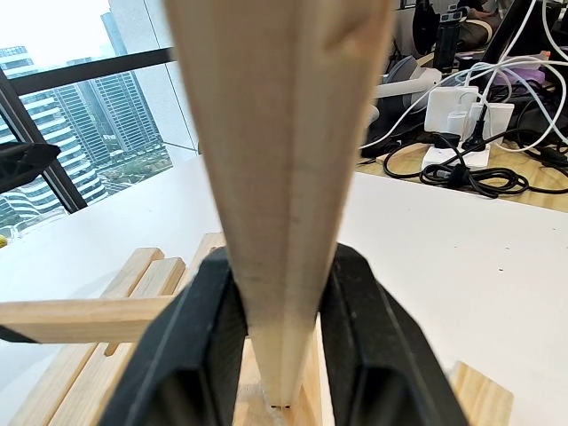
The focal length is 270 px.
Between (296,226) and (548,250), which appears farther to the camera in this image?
(548,250)

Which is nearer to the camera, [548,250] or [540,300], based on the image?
[540,300]

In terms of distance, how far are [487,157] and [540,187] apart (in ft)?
0.27

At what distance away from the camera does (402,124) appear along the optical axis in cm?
58.1

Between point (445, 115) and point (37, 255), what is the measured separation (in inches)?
28.63

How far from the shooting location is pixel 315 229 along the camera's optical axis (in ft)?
0.19

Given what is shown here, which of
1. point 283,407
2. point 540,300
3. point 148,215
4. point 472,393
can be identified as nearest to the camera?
point 283,407

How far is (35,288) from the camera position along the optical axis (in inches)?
13.76

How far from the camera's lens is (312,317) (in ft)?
0.26

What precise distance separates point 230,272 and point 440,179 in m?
0.44

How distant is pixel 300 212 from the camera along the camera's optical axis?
55 millimetres

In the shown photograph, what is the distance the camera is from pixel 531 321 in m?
0.23

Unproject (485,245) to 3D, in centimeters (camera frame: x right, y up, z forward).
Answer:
(22.6, -1.8, 30.3)

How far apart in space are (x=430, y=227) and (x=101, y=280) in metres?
0.42

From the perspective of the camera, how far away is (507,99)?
1.509 feet

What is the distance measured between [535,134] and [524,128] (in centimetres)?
2.4

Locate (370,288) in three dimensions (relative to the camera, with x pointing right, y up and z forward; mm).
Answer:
(21, -15, 65)

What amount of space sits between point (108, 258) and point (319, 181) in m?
0.42

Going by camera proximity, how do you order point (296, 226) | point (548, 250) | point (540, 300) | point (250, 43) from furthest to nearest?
1. point (548, 250)
2. point (540, 300)
3. point (296, 226)
4. point (250, 43)

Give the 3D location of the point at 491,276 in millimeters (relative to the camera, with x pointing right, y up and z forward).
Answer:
(207, -47, 269)

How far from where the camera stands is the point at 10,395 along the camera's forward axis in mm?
235

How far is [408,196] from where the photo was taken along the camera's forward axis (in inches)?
15.80

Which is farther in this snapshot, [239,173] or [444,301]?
[444,301]
